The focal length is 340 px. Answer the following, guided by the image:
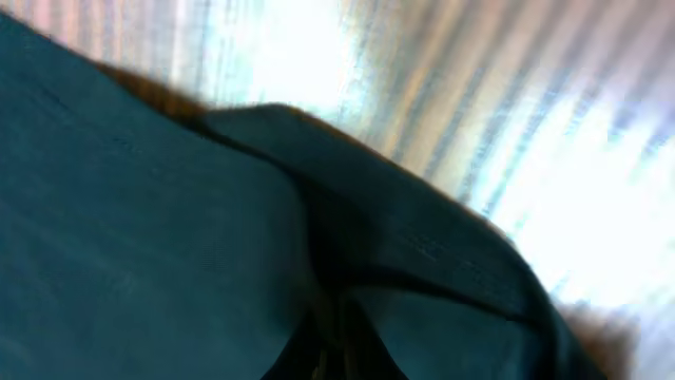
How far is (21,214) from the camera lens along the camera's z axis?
127 millimetres

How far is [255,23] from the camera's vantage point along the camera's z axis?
0.297 feet

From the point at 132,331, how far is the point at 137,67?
110 millimetres

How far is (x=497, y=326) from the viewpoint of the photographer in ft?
0.37

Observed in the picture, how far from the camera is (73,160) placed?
4.49 inches

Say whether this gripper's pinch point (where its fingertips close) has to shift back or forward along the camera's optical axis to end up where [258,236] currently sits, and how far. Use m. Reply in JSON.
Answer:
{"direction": "forward", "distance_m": 0.019}

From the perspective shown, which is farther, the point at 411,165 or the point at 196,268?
the point at 196,268

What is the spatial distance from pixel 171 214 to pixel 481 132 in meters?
0.10

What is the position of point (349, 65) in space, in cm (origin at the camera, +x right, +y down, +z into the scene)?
(0.4, -3.3, 9.1)

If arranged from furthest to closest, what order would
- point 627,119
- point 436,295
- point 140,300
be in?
point 140,300 > point 436,295 > point 627,119

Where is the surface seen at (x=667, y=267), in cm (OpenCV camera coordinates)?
(9.6, 2.3, 9.8)

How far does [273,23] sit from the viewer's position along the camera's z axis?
0.09m

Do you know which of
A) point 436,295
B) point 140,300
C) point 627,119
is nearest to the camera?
point 627,119

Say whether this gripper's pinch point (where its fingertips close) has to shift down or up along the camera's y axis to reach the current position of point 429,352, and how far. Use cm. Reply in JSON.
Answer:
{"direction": "down", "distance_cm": 2.2}

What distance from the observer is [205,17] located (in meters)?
0.09

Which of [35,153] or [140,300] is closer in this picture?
[35,153]

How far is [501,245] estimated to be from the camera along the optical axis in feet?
0.34

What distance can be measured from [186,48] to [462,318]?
0.390ft

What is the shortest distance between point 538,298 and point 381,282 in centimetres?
4.9

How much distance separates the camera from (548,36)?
8.1 cm

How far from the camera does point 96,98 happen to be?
104 millimetres

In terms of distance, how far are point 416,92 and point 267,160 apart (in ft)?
0.15

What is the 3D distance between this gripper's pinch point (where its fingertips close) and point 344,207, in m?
0.03

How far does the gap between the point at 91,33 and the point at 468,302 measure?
141 mm

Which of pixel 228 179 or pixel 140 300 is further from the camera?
pixel 140 300

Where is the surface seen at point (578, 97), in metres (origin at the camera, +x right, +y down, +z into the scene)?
(0.061, -0.023, 0.085)

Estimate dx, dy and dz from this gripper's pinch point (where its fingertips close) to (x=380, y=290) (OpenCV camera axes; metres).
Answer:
(0.015, -0.001, 0.019)
